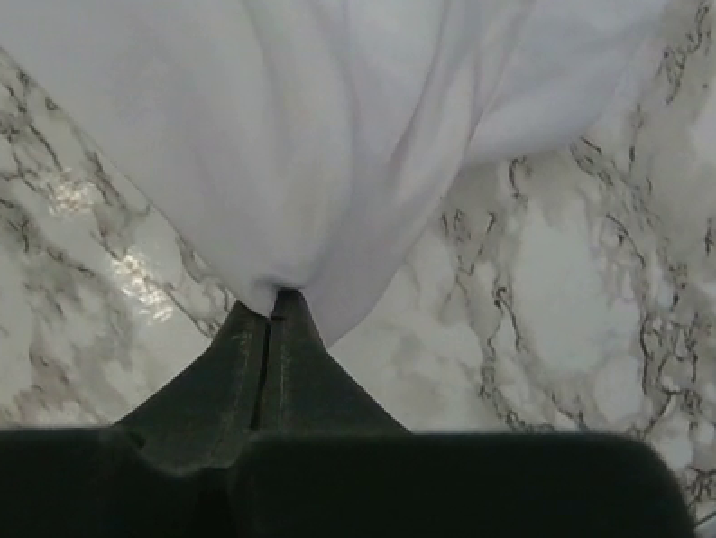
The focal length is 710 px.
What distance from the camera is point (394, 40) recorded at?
0.261 m

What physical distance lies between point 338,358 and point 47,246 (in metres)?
0.127

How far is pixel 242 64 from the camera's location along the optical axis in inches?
9.86

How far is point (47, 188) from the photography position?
263 millimetres

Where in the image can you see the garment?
(316,13)

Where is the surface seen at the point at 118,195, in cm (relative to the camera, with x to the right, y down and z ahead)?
(-9.4, -2.9, 26.9)

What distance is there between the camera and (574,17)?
0.272 m

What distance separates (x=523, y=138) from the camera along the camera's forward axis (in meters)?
0.278

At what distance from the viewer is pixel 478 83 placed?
0.271 meters

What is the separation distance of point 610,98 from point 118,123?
0.195m

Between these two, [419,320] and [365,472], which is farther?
[419,320]

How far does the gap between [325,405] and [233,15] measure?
20.2 cm

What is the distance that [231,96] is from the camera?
0.248 metres

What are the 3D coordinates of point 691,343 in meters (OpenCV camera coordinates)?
(0.149, 0.033, 0.332)

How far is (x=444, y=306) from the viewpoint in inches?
12.07

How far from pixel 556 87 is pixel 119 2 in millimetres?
171

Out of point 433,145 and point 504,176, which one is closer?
point 433,145

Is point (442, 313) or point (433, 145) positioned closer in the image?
point (433, 145)
